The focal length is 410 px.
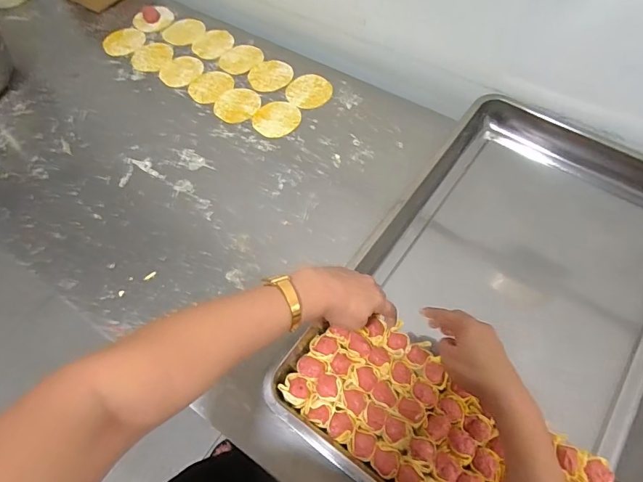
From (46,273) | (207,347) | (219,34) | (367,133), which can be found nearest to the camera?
(207,347)

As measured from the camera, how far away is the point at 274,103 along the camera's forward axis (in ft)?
2.44

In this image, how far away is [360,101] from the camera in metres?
0.74

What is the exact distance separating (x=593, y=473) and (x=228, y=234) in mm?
521

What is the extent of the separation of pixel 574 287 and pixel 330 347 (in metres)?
0.67

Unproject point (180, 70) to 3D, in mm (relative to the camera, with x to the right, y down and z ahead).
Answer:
(-271, -329, 789)

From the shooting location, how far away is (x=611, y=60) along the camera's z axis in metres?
0.61

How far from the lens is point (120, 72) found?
77.8 cm

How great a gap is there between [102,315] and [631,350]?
688mm

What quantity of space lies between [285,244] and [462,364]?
0.987ft

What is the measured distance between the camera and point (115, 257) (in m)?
0.59

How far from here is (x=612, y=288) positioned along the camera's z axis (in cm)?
83.9

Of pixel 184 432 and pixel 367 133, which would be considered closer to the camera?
pixel 367 133

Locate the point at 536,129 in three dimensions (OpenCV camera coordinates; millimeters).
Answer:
(348, -181, 666)

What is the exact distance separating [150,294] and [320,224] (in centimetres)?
25.9

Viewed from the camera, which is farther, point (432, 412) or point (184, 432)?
point (184, 432)

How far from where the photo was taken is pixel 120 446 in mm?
255

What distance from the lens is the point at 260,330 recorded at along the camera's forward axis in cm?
34.2

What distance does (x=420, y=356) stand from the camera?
0.49m

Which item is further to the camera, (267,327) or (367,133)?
(367,133)

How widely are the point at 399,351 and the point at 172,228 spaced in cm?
36.8

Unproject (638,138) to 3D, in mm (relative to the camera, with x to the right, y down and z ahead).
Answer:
(466, -151, 606)

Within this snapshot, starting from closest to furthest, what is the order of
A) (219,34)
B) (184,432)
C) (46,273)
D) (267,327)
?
(267,327) → (46,273) → (219,34) → (184,432)
